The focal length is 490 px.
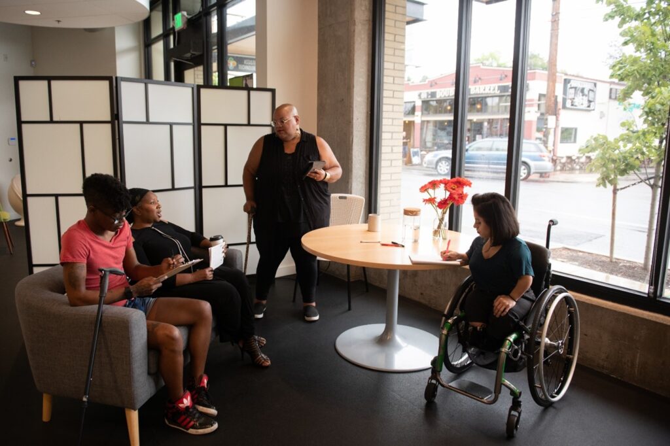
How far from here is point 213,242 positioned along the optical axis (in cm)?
283

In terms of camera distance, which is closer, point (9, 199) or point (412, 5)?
point (412, 5)

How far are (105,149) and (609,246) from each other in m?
3.56

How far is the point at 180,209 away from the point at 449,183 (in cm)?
240

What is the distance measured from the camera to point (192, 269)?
9.43ft

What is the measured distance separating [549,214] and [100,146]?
3.28 m

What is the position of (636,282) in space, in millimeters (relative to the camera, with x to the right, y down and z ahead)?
(1741, 342, 2834)

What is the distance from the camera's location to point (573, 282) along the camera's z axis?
305 cm

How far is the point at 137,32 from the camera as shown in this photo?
28.2 feet

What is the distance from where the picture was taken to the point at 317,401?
2.57 meters

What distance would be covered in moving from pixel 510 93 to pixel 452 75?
1.91ft

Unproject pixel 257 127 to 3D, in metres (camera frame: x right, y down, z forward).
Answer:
(-0.70, -0.87, 4.44)

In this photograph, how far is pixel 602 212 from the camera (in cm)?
297

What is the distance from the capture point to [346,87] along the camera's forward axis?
439cm

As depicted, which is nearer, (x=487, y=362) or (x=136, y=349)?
(x=136, y=349)

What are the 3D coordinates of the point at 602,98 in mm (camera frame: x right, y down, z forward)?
(1583, -736, 2898)

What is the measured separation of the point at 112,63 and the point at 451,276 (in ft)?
23.7

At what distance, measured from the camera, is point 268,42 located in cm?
442

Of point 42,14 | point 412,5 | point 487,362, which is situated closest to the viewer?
point 487,362

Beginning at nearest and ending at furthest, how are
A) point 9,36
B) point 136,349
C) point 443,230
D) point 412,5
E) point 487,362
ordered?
point 136,349 → point 487,362 → point 443,230 → point 412,5 → point 9,36

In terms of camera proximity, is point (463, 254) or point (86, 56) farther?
point (86, 56)

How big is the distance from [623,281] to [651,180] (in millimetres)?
606

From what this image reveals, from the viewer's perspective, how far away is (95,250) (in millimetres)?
2125
